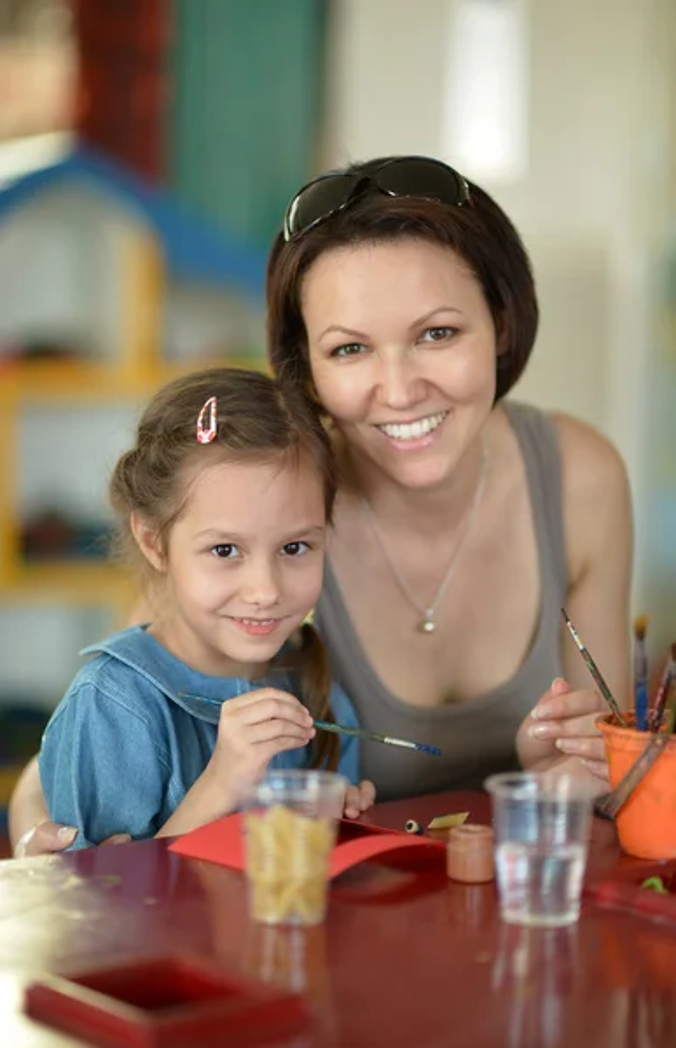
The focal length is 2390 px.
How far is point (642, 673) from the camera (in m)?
1.259
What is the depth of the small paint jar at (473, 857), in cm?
120.5
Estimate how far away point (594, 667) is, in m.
1.300
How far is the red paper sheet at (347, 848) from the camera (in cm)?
124.3
